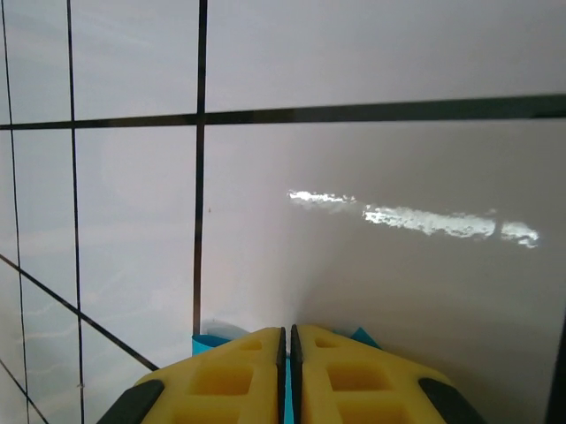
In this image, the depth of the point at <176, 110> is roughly 119 millimeters.
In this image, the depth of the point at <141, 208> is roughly 139 millimeters.
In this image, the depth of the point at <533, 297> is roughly 61 millimeters.
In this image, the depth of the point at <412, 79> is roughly 71 millimeters.
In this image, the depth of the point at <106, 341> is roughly 169 millimeters.
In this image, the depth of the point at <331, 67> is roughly 82 millimeters.
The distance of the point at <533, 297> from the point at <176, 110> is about 112 millimeters.
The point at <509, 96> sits 61 millimeters from the camera.
